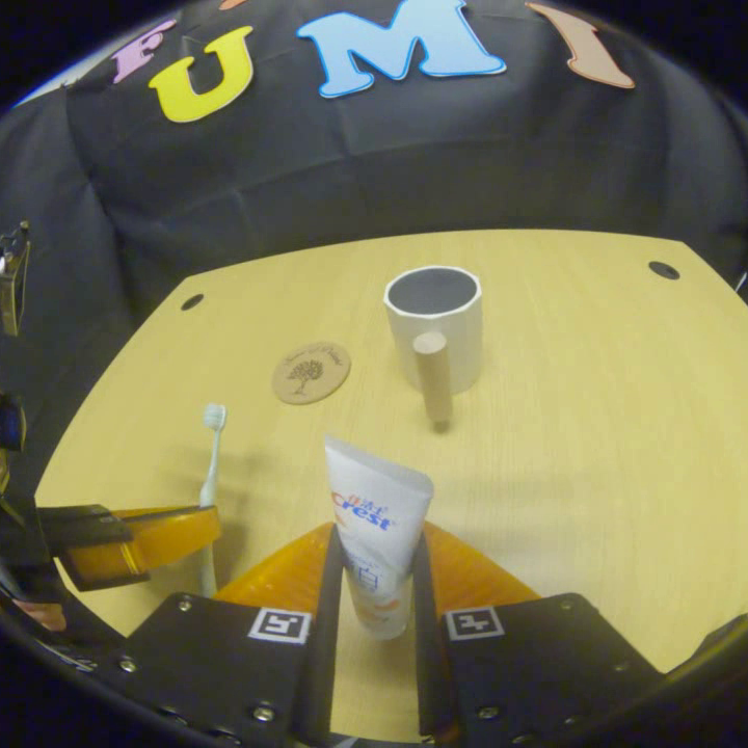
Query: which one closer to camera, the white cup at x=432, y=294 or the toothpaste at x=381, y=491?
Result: It's the toothpaste.
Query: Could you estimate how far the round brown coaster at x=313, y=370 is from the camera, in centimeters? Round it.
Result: Close to 35 centimeters.
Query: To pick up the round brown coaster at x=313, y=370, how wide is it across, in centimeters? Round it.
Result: Close to 9 centimeters.
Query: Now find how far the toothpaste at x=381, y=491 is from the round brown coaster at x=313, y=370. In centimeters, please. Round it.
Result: Approximately 26 centimeters.
